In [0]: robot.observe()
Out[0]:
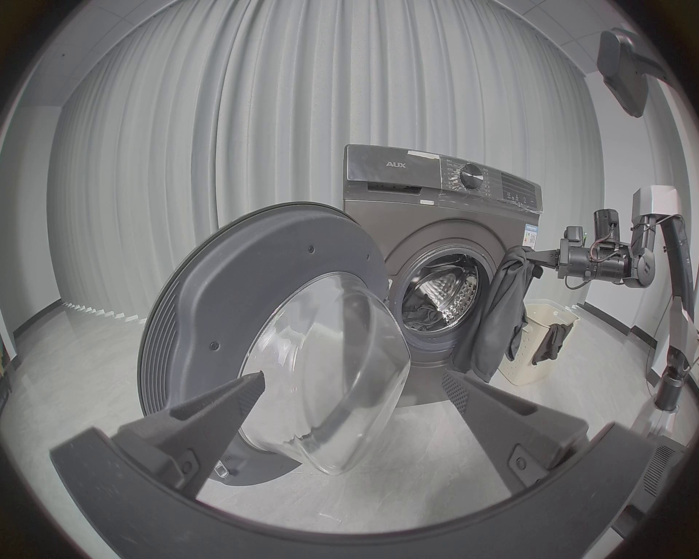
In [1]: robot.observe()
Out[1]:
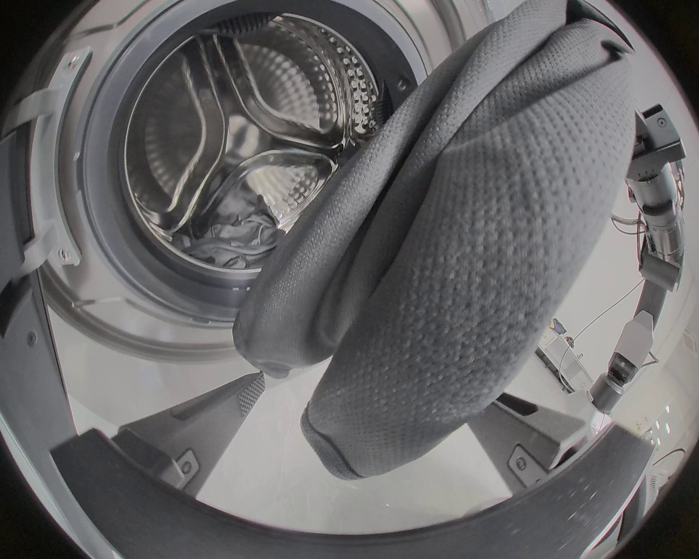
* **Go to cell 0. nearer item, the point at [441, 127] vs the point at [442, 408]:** The point at [442, 408]
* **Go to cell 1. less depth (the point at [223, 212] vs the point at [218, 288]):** The point at [218, 288]
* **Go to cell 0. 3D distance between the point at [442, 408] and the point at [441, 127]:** 1334 millimeters
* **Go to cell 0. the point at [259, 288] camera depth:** 157 millimeters
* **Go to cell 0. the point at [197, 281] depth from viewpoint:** 118 millimeters
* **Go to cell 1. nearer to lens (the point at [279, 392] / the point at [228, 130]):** The point at [228, 130]
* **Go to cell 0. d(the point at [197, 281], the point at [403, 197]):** 407 millimeters
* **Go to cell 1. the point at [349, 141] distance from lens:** 409 millimeters
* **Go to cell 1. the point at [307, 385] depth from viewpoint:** 473 millimeters
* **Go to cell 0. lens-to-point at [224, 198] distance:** 796 millimeters
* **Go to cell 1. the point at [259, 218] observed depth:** 435 millimeters
